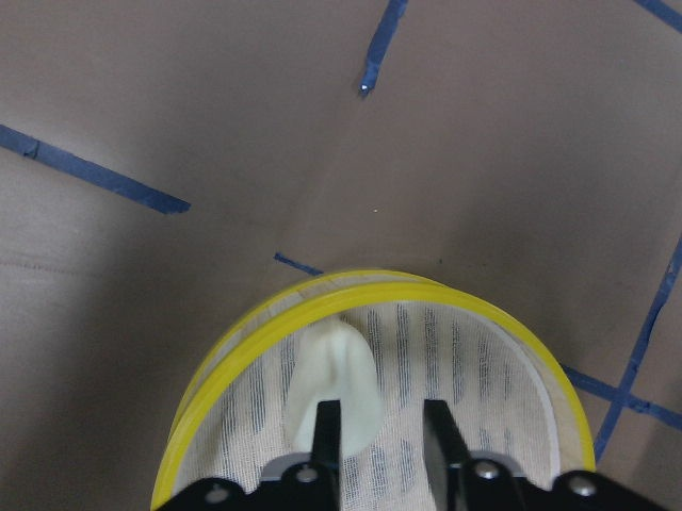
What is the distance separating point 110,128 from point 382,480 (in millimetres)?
225

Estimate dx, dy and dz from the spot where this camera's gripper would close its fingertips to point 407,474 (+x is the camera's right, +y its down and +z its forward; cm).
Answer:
(2.0, 5.3, 9.2)

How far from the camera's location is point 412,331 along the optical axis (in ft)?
0.807

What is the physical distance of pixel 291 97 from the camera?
0.267 m

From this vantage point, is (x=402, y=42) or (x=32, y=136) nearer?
(x=32, y=136)

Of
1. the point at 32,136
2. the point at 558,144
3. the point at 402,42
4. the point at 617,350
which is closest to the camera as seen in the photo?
the point at 32,136

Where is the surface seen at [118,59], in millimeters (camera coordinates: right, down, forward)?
(-113, -100, 248)

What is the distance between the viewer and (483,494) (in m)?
0.105

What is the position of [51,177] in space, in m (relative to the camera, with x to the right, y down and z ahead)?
(-0.146, -0.040, 0.246)

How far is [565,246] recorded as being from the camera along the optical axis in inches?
12.24

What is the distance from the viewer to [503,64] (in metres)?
0.291

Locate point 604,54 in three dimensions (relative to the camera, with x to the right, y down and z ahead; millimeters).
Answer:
(161, -125, 304)

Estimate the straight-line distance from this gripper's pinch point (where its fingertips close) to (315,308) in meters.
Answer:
0.066

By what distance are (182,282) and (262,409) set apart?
0.083 metres

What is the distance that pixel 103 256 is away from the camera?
25.5 centimetres

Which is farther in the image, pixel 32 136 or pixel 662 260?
pixel 662 260

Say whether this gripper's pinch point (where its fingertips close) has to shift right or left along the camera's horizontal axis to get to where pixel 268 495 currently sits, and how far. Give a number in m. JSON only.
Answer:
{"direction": "left", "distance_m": 0.030}

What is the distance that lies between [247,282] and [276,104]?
9.8cm

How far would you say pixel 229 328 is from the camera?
26.7cm

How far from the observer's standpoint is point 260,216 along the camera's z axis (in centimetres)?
27.0

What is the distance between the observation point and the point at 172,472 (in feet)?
0.628

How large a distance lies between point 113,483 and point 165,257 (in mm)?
126

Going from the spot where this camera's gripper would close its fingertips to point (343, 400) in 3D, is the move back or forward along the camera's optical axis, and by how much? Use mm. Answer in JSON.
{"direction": "forward", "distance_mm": 59}

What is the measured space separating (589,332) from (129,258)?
28.3 cm

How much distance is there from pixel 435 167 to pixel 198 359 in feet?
0.564

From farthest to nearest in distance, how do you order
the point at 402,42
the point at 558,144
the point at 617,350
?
the point at 617,350, the point at 558,144, the point at 402,42

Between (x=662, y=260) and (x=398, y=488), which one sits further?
(x=662, y=260)
